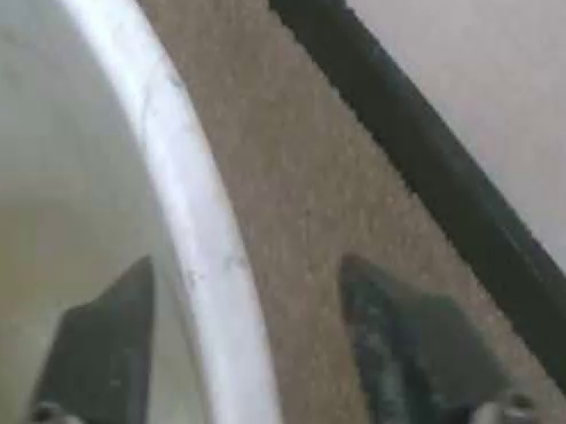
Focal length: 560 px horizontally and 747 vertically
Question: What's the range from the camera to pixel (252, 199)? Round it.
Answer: 40 cm

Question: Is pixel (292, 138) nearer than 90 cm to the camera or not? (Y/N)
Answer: Y

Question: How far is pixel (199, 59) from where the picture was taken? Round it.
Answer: 43 cm

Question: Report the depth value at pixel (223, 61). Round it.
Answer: 43 cm

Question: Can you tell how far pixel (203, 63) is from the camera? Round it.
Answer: 43 cm

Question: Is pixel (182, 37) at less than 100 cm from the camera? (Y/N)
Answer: Y

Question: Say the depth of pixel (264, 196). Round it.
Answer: 40 cm

